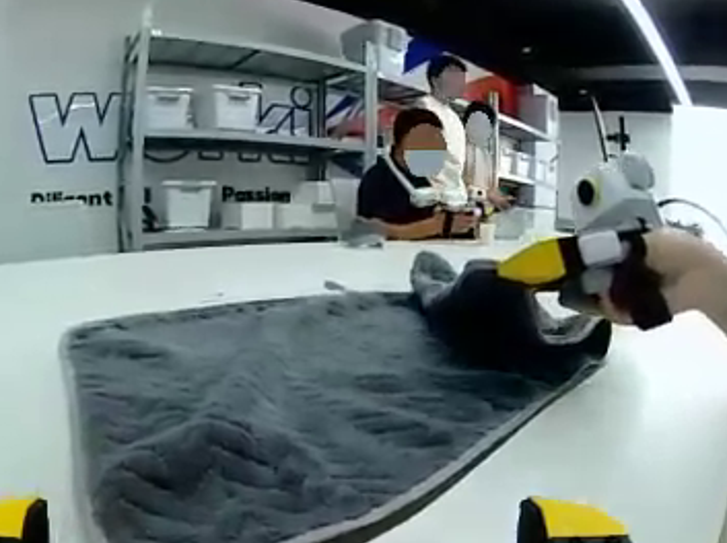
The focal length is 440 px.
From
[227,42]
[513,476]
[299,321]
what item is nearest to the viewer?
[513,476]

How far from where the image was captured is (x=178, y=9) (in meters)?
2.656

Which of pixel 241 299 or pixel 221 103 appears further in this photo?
pixel 221 103

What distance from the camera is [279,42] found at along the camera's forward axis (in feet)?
10.786

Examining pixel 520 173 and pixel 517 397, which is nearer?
pixel 517 397

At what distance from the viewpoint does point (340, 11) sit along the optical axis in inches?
146.49

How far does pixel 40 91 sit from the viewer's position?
6.891 feet

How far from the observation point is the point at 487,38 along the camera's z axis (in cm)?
455.7

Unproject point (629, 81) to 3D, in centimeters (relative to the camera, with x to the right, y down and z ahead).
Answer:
(408.3, -289.9, 521.1)

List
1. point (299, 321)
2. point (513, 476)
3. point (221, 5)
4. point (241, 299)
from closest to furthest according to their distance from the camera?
point (513, 476) < point (299, 321) < point (241, 299) < point (221, 5)

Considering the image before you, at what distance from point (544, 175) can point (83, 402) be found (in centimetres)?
636.5

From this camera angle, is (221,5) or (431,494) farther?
(221,5)

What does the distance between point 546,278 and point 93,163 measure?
299.3 cm

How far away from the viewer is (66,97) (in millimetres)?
2249

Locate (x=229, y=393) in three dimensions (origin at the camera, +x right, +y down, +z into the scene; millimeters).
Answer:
(-77, 71, 236)

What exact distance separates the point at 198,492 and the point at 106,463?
54mm

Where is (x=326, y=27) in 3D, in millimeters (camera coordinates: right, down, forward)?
(-271, -2280, 3599)

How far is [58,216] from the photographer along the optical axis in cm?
233.1

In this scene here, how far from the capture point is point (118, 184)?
2.606 meters

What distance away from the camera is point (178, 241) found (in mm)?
2371

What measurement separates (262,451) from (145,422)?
0.256ft

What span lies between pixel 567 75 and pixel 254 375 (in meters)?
6.848

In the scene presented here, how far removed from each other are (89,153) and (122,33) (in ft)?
3.045
